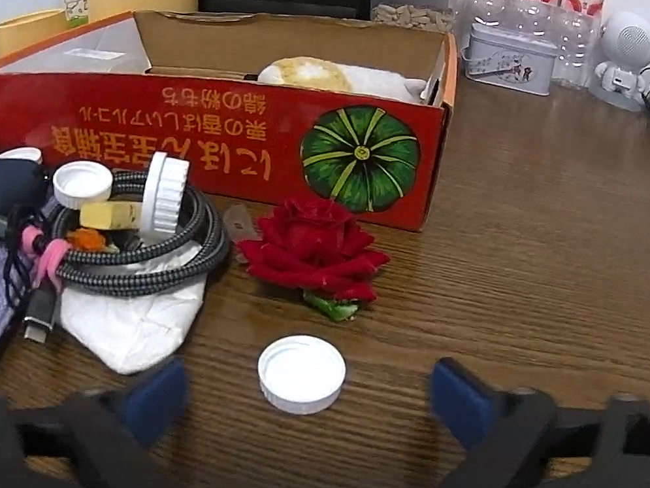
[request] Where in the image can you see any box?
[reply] x=205, y=131
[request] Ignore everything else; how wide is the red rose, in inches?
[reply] About 2.1 in.
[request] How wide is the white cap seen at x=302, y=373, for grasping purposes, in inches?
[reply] Probably around 1.2 in.
